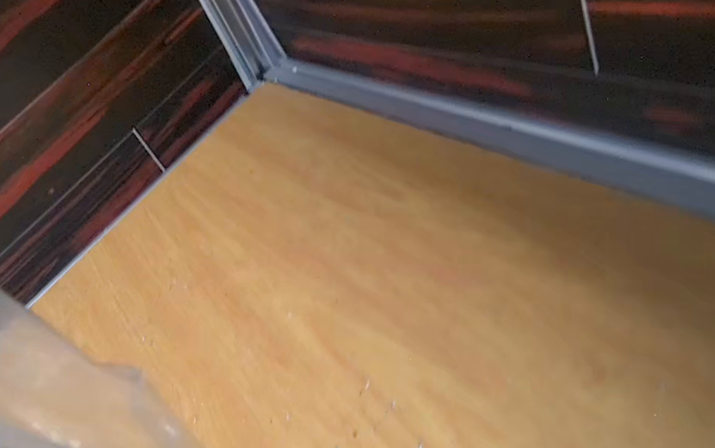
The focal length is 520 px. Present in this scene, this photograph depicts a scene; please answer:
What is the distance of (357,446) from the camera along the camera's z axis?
329 millimetres

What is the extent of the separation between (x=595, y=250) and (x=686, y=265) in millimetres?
43

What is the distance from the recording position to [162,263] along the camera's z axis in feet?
1.671

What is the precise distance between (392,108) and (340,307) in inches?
8.57

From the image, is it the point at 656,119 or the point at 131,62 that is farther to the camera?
the point at 131,62

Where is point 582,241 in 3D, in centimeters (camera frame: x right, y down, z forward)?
(13.4, 1.0, 37.5)

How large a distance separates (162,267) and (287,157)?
170 mm

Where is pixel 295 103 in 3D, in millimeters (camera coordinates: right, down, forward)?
(-75, -132, 608)

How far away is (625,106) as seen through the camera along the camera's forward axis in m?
0.402

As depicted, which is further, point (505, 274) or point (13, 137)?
point (13, 137)

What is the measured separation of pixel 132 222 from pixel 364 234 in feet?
0.999

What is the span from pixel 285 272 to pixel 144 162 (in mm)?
352

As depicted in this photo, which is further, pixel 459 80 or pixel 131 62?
pixel 131 62

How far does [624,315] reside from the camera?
33.6 centimetres

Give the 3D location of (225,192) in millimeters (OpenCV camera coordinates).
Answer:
(-144, -32, 547)

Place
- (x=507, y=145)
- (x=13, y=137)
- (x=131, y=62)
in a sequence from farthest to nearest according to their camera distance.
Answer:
(x=131, y=62)
(x=13, y=137)
(x=507, y=145)

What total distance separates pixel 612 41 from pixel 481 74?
0.114 m

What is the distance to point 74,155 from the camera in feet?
2.002

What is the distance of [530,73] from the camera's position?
1.432 feet

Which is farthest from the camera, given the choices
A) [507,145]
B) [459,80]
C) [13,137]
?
[13,137]

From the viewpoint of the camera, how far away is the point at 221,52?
0.702 m

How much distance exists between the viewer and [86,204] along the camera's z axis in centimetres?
64.2

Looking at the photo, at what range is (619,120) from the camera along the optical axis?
1.357 ft
